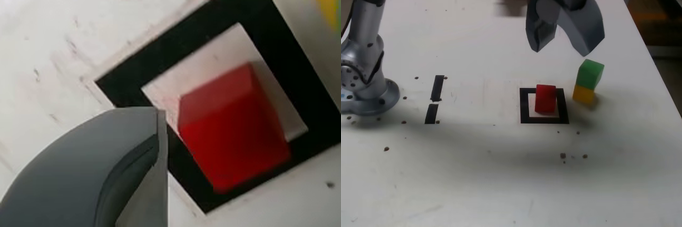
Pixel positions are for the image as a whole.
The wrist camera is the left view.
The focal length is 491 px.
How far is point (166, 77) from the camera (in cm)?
25.3
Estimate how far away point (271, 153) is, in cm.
22.1
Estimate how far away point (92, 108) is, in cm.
26.7
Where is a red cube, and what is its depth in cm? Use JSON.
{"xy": [235, 125], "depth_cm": 21.5}
